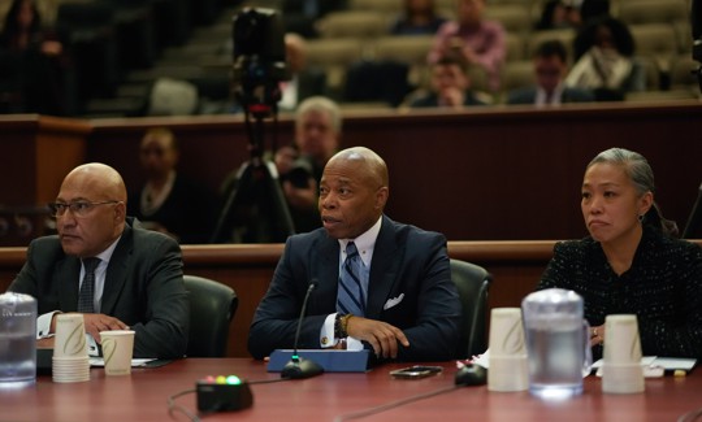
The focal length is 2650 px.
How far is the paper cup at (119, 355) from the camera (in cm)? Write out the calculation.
Edges: (117, 330), (117, 375)
Physical span parallel to the image plane ≈ 12.0 cm
Span in the image = 375 - 330 = 45 px
Distance from the camera = focal length · physical span / span in the image = 2650 · 12.0 / 45 = 706.7 cm
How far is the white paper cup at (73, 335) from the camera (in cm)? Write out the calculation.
Edges: (71, 313), (71, 357)
Physical span parallel to the image plane ≈ 11.4 cm
Span in the image = 357 - 313 = 44 px
Distance from the camera = focal length · physical span / span in the image = 2650 · 11.4 / 44 = 686.6 cm
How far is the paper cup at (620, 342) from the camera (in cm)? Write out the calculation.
Edges: (622, 314), (622, 364)
Physical span parallel to the image plane ≈ 11.2 cm
Span in the image = 364 - 314 = 50 px
Distance from the camera = focal length · physical span / span in the image = 2650 · 11.2 / 50 = 593.6 cm
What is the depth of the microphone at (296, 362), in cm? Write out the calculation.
Edges: (314, 282), (284, 379)
Physical span parallel to the image plane ≈ 25.4 cm
Span in the image = √((314 - 284)² + (379 - 282)²) = 102 px
Distance from the camera = focal length · physical span / span in the image = 2650 · 25.4 / 102 = 659.9 cm
